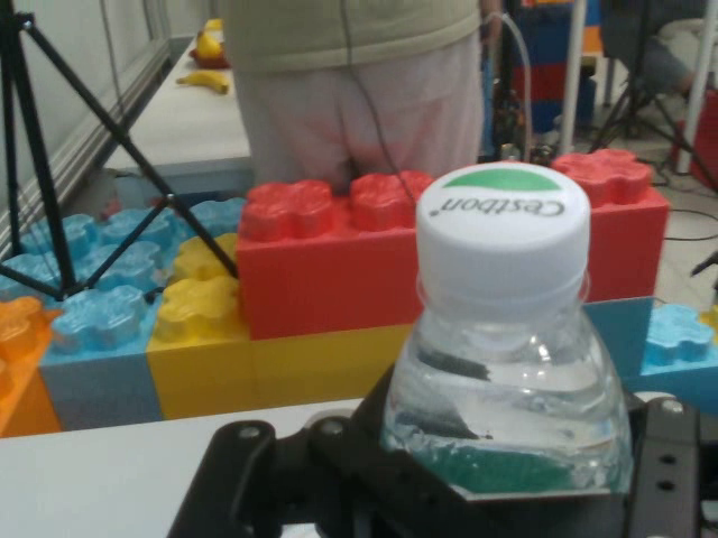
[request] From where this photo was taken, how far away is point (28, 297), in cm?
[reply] roughly 105.6 centimeters
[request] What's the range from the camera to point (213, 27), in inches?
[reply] roughly 87.9 inches
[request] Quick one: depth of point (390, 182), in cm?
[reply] roughly 98.4 centimeters
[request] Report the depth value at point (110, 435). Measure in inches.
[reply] roughly 27.3 inches
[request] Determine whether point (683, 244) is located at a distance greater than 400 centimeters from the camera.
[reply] nope
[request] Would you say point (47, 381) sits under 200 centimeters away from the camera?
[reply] yep
